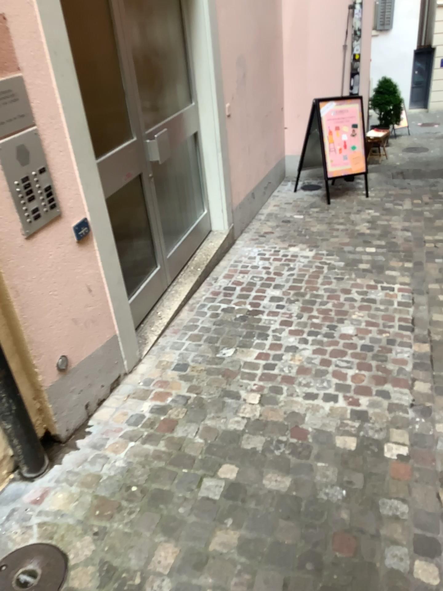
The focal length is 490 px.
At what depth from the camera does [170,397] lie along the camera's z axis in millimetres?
2543

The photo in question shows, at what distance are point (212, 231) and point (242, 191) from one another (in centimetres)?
78

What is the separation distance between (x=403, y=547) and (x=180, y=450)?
955mm

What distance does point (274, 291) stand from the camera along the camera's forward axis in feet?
12.0

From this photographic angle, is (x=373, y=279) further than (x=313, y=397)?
Yes

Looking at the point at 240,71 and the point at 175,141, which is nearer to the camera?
the point at 175,141

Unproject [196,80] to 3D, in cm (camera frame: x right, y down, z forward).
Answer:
(-19, -162, 379)

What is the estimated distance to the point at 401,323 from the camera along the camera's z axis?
10.2 ft

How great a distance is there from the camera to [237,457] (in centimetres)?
210

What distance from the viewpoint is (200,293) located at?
12.1ft

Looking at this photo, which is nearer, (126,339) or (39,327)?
(39,327)

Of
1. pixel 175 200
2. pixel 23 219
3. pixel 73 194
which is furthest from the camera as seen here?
pixel 175 200

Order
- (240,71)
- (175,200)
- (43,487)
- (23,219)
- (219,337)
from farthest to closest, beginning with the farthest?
(240,71), (175,200), (219,337), (43,487), (23,219)

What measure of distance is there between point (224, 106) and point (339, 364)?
246 cm

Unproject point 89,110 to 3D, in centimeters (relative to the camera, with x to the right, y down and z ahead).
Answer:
(-60, -82, 224)

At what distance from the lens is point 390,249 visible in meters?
4.30

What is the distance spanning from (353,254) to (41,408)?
9.97ft

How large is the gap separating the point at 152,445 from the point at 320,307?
1.66m

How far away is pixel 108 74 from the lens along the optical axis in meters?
2.51

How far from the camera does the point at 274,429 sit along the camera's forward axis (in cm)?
226

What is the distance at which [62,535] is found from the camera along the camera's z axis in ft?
5.73

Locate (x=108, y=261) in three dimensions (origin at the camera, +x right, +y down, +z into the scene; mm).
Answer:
(-560, -141, 2436)

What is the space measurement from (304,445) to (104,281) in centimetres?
123
